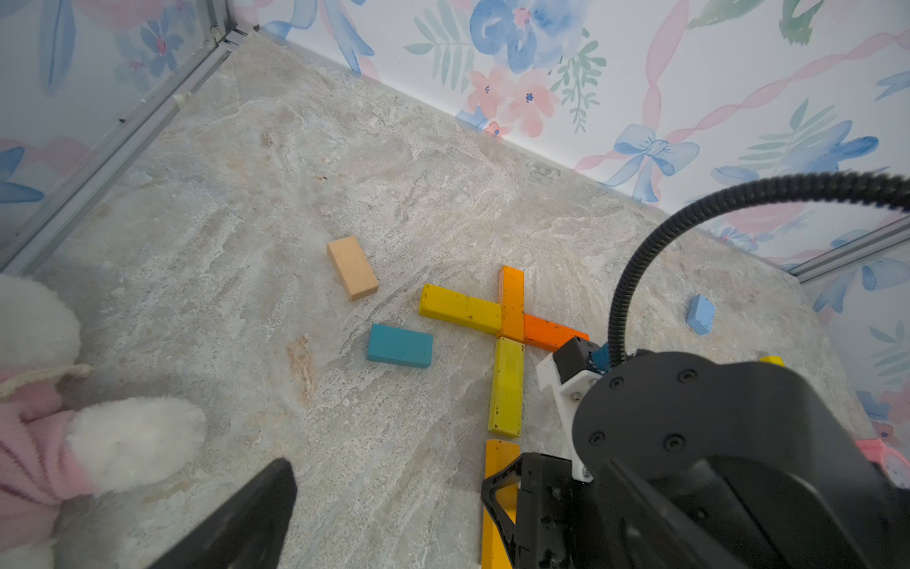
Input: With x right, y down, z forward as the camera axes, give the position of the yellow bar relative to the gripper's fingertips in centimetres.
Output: (1.2, -3.0, 23.8)
